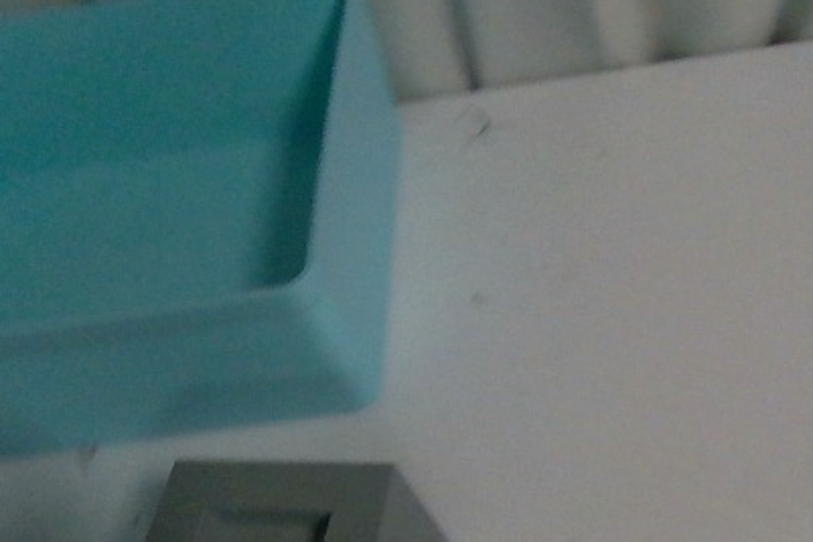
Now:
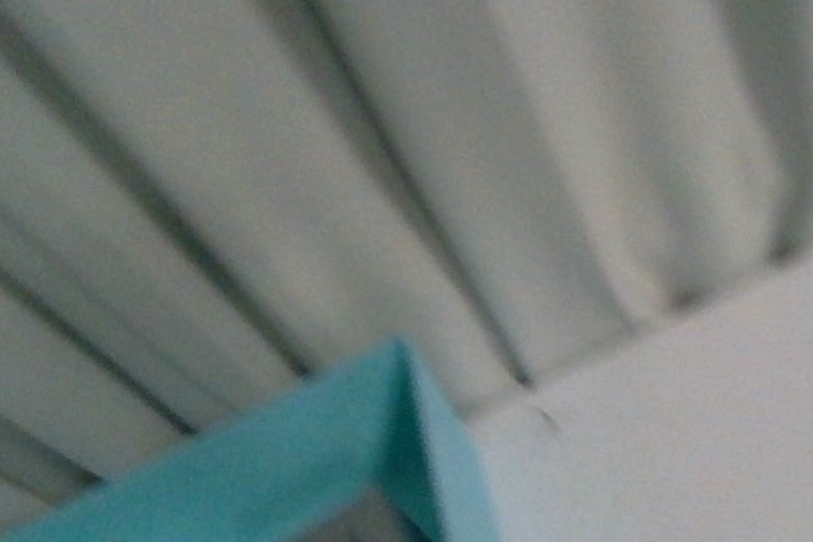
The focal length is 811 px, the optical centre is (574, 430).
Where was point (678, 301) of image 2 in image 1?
[661, 55]
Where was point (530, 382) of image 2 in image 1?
[479, 89]
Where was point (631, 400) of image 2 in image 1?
[574, 134]
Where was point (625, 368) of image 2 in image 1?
[580, 103]
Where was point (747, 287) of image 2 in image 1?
[732, 64]
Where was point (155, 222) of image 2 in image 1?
out of view
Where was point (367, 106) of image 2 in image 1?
out of view
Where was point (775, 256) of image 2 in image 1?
[772, 44]
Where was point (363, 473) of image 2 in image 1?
[276, 121]
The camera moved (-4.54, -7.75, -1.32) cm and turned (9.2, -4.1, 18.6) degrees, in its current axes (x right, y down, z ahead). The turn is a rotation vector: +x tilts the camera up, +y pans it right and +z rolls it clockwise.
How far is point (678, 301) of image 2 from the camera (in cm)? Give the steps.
Match in image 1: (661, 55)
Lens distortion: small
Without the rotation = (661, 55) rotated by (-9.2, 4.1, -18.6) degrees = (615, 183)
Parallax in y = 183 - 301 = -118 px
Pixels from centre = 183 - 430 = -247 px
Depth = (focal length * move down - pixels from centre * move ahead) / parallax = (811 * (-7.75) - (-247) * (-1.32)) / (-118) = (-6285.25 - 326.04) / (-118) = -6611.29 / (-118) = 56.0 cm
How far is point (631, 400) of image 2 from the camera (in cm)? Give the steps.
Match in image 1: (574, 134)
Lens distortion: small
Without the rotation = (574, 134) rotated by (-9.2, 4.1, -18.6) degrees = (560, 278)
Parallax in y = 278 - 400 = -122 px
Pixels from centre = 278 - 430 = -152 px
Depth = (focal length * move down - pixels from centre * move ahead) / parallax = (811 * (-7.75) - (-152) * (-1.32)) / (-122) = (-6285.25 - 200.64) / (-122) = -6485.89 / (-122) = 53.2 cm
